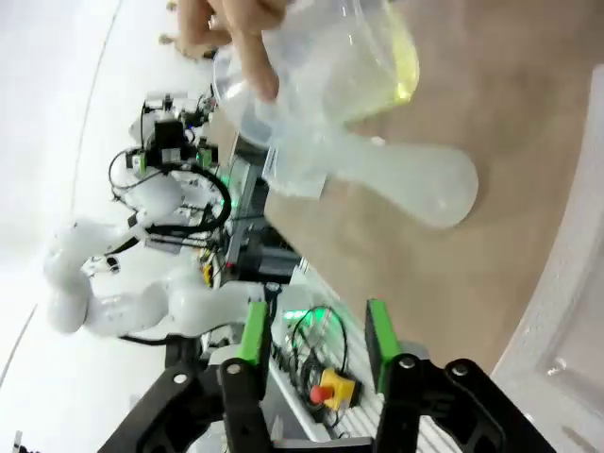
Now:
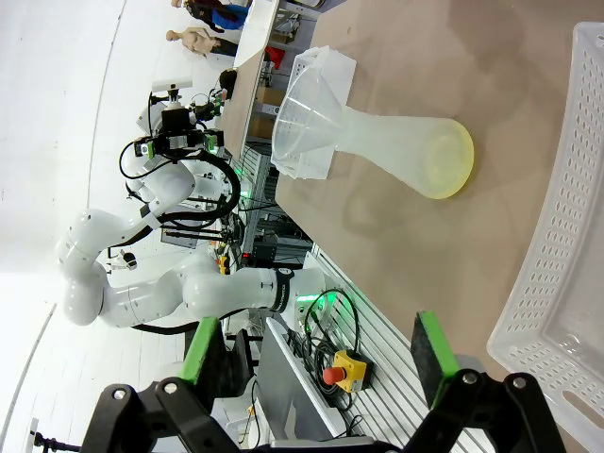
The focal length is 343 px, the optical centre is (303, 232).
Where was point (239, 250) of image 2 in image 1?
[223, 259]
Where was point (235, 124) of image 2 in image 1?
[225, 132]
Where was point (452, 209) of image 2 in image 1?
[452, 239]
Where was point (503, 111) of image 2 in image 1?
[509, 144]
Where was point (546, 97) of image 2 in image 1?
[555, 133]
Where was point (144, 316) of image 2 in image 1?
[129, 327]
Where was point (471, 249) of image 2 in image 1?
[470, 280]
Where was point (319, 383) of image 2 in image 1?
[305, 399]
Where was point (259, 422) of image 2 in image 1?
hidden
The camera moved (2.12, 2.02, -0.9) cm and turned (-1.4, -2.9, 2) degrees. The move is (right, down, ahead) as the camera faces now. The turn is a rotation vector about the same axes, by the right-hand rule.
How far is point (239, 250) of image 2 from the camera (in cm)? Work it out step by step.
In image 1: (223, 259)
Lens distortion: small
With the camera's turn undone = (223, 259) rotated by (1.4, 2.9, -2) degrees = (242, 253)
Disparity in x = 242 − 239 = 3 px, too small to triangulate
Depth by eye ≈ 207.2 cm
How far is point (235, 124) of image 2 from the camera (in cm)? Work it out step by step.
In image 1: (225, 132)
Lens distortion: small
With the camera's turn undone = (225, 132) rotated by (1.4, 2.9, -2) degrees = (239, 126)
Disparity in x = 239 − 235 = 4 px, too small to triangulate
Depth by eye ≈ 190.1 cm
